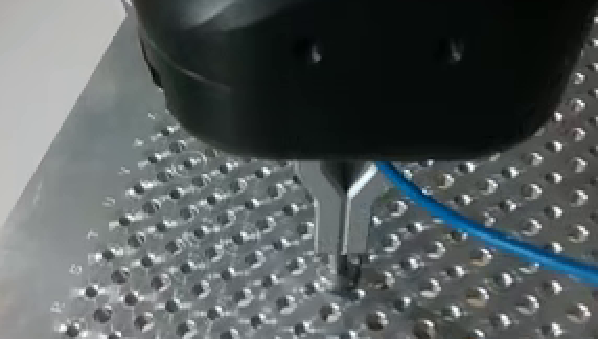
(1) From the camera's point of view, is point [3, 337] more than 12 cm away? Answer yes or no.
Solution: Yes.
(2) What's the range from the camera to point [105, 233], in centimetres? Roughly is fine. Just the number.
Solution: 31
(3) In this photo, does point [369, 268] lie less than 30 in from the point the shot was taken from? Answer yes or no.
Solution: Yes.
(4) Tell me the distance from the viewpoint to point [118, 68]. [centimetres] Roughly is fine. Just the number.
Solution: 39
